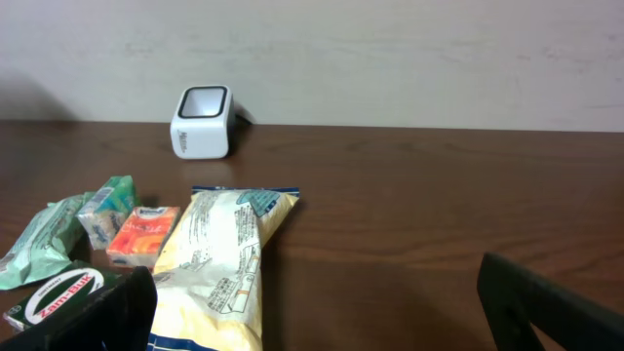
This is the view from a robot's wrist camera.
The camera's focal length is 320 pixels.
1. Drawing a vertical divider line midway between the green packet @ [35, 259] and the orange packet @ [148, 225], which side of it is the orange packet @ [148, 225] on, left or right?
right
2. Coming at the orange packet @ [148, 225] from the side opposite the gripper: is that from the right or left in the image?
left
